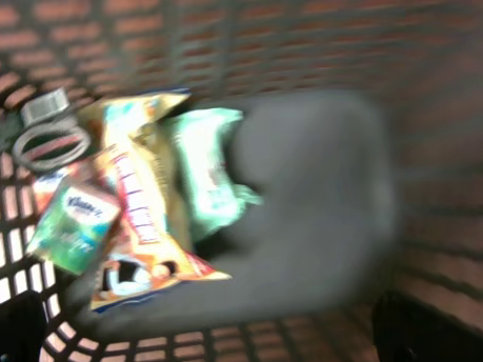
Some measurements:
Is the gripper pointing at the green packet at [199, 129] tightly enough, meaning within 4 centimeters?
yes
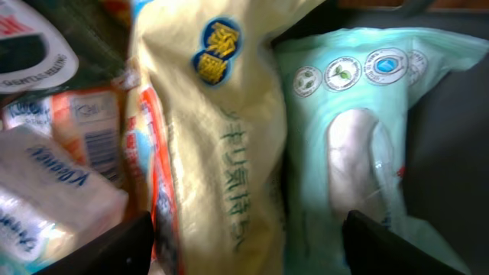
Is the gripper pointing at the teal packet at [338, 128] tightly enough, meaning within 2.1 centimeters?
no
